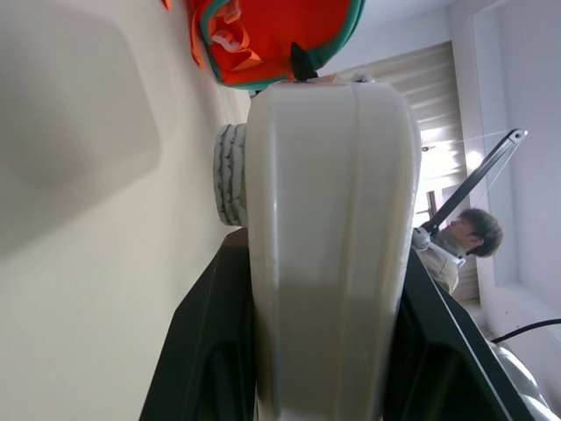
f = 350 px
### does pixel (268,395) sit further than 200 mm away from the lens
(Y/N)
N

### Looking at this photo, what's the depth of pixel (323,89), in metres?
0.061 m

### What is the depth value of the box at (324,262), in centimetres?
5.6 cm

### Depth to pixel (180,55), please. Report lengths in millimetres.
347 mm

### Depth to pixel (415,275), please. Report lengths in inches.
2.5 in

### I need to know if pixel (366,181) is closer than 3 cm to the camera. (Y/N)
N

